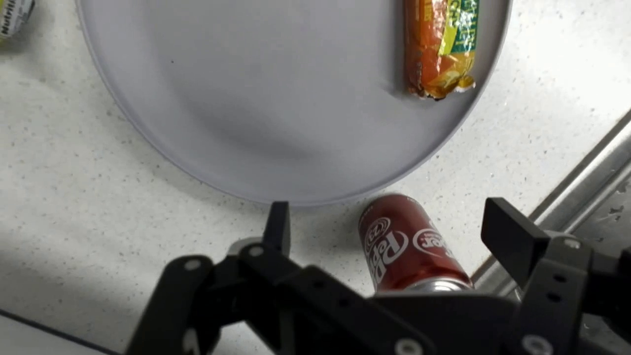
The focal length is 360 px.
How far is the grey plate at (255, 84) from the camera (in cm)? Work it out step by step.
Actual span ≈ 24.2 cm
Edges: (117, 102), (474, 102)
Apparent span = 474 − 117 = 357 px
Distance from the camera = focal length × actual span ÷ apparent span = 360 × 24.2 ÷ 357 = 24.4 cm
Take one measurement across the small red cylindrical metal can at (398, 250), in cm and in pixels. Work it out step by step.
Actual span ≈ 5.2 cm
Edges: (367, 260), (442, 237)
Apparent span = √((442 − 367)² + (260 − 237)²) = 78 px
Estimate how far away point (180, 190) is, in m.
0.28
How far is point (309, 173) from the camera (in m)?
0.28
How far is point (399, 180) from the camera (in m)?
0.29
